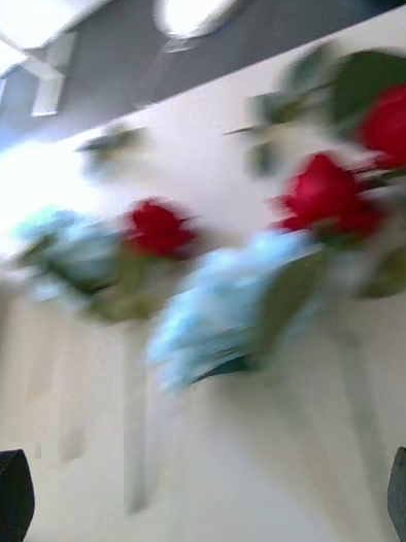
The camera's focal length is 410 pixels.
farther-by point (x=32, y=290) vs point (x=56, y=535) - 180 millimeters
estimated depth of point (x=192, y=521) - 400 millimeters
which nearer point (x=194, y=119) vs point (x=378, y=325) - point (x=378, y=325)
3D dist point (x=192, y=521) to point (x=378, y=325) - 264 millimeters
point (x=169, y=42) depth (from camera) - 1886 millimeters
dist point (x=169, y=42) to point (x=32, y=290) - 1631 millimeters
